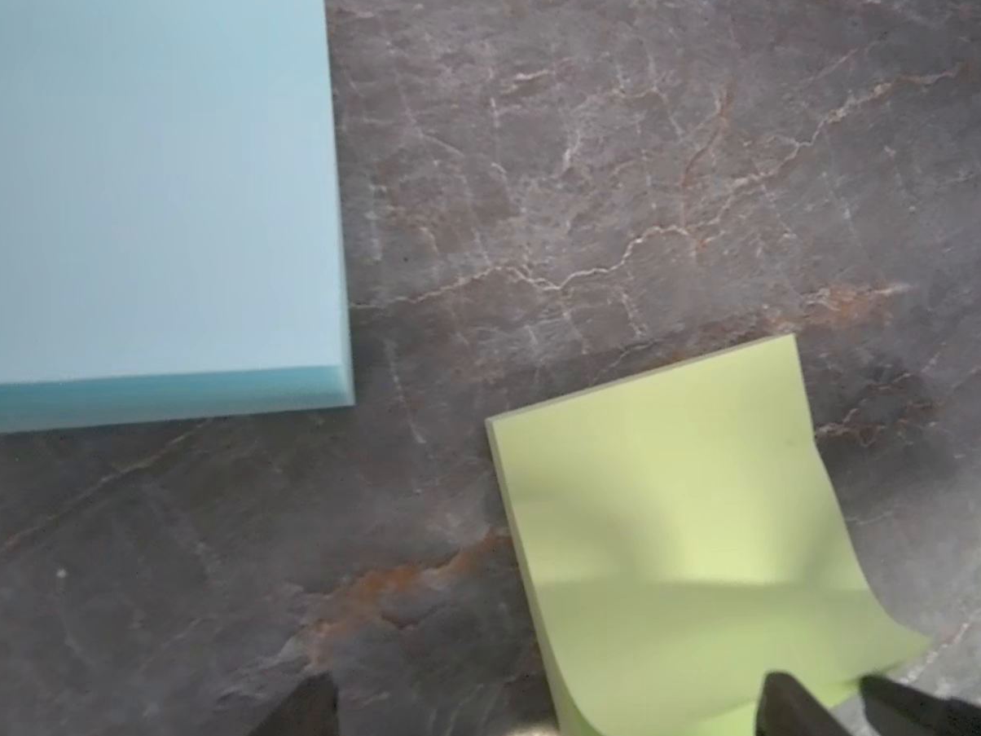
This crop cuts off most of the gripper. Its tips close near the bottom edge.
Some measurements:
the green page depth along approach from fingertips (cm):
3
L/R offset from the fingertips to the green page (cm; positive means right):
4
